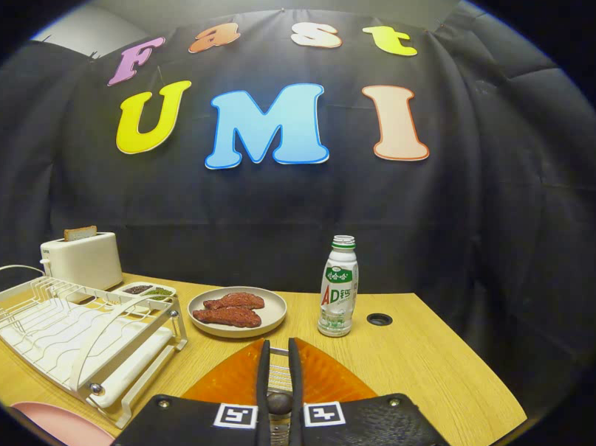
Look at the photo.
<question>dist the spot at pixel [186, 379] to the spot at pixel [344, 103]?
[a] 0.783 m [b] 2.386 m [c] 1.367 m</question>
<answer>a</answer>
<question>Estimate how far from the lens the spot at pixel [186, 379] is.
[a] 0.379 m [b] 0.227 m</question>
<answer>b</answer>
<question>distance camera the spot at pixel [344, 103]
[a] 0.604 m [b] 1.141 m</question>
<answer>a</answer>
